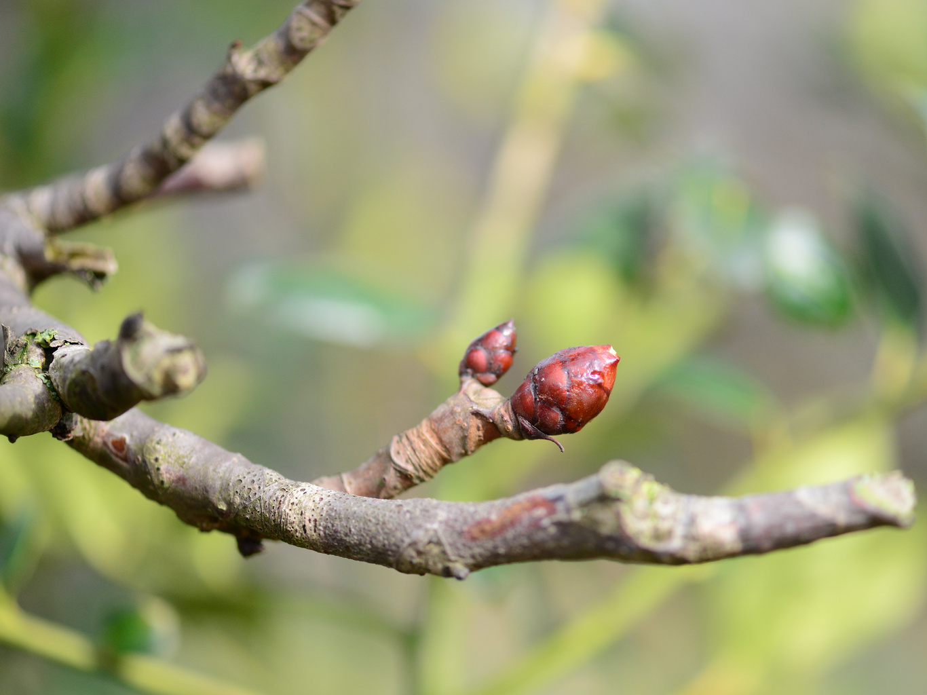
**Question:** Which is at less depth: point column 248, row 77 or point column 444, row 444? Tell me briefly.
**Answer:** That would be point column 444, row 444.

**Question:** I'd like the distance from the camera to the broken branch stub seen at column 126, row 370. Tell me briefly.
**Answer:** 15.0 cm, roughly.

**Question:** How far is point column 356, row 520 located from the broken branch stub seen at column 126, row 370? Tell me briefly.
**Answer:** About 3.9 cm apart.

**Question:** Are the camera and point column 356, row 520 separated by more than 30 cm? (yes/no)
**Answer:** no

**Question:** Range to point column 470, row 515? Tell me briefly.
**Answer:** It's 16.2 cm away.

